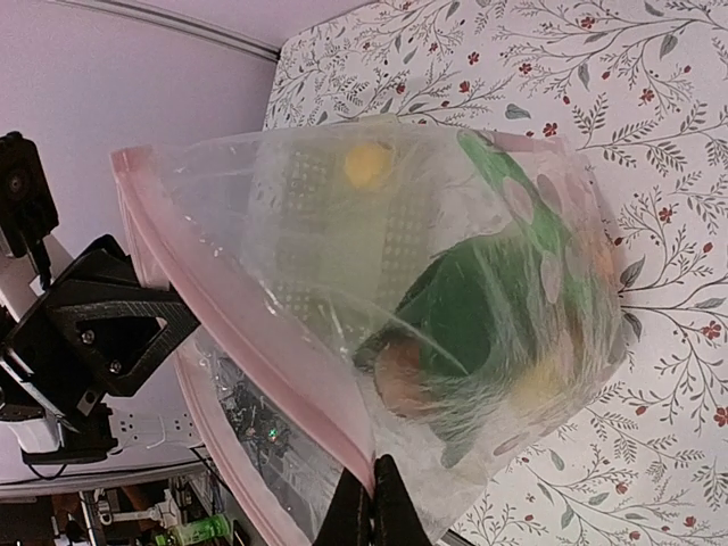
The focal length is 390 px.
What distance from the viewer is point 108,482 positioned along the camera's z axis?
66.7 centimetres

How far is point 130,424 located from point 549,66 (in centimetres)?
71.6

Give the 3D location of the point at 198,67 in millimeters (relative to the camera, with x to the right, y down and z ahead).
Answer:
(-357, -432, 696)

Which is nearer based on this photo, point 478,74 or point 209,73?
point 478,74

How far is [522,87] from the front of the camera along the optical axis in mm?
362

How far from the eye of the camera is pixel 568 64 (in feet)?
1.056

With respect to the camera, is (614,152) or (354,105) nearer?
(614,152)

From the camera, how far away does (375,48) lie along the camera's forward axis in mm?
529

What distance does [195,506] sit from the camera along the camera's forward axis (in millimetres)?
1120

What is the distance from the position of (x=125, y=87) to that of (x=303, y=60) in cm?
36.1

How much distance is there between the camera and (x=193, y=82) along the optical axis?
27.48 inches

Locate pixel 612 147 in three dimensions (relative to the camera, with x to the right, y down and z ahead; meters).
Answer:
(0.227, -0.114, 0.296)

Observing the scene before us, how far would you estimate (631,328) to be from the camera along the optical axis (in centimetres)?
28.2

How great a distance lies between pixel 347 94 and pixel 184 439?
62.6cm

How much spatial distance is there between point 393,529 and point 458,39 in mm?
507

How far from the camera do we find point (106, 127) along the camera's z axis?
59.9 cm
